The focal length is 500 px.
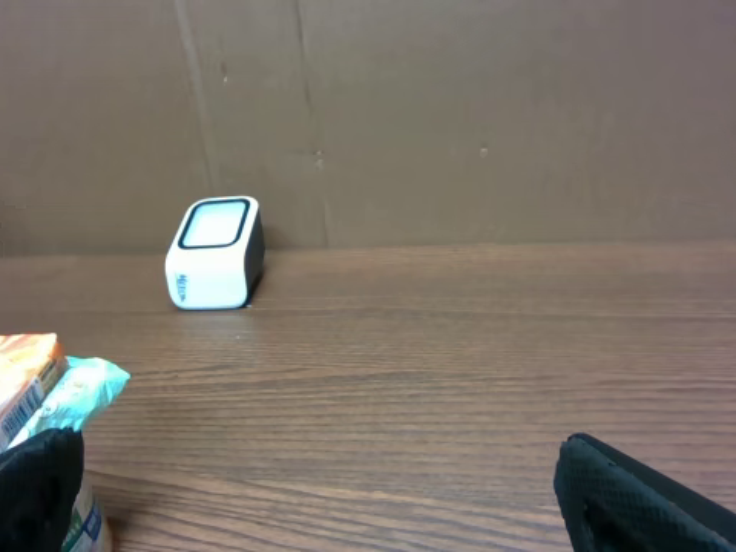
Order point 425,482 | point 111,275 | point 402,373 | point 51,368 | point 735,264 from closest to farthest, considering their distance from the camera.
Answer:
point 51,368 < point 425,482 < point 402,373 < point 735,264 < point 111,275

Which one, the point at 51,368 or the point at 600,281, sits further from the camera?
the point at 600,281

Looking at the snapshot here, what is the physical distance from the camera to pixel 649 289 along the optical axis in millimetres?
497

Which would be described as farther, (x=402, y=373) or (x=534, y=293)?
(x=534, y=293)

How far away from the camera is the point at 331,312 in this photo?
504 mm

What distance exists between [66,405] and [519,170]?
0.51 metres

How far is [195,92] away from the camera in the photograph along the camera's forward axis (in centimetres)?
59.0

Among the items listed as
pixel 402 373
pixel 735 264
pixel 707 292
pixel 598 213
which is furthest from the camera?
pixel 598 213

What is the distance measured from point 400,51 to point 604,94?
21.6 cm

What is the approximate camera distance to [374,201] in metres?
0.62

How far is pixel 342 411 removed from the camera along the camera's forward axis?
1.219 feet

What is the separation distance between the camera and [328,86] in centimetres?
56.6

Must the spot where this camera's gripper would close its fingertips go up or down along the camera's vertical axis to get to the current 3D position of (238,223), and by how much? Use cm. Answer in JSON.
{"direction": "up", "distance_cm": 9.3}

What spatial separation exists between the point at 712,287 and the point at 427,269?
26.7cm

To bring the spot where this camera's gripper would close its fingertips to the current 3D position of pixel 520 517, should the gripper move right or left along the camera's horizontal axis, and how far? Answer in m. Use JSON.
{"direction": "right", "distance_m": 0.094}

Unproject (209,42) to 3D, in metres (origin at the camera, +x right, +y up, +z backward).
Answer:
(-0.185, 0.273, -0.562)

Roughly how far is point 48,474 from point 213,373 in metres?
0.36

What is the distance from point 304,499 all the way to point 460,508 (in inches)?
3.67

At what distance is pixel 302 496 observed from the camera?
306 mm

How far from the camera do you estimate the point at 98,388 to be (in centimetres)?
25.1

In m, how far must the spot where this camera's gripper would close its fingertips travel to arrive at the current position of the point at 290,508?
0.23

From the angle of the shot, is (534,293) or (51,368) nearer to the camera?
(51,368)

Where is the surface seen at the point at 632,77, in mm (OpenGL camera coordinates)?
(265, 201, -525)

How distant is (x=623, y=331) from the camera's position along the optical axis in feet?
1.44

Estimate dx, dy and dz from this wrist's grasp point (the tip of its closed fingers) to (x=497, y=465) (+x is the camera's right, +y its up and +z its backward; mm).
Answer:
(89, -84, -225)

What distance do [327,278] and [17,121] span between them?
50.1 centimetres

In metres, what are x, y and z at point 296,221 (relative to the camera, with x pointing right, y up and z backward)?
(-0.095, 0.071, -0.648)
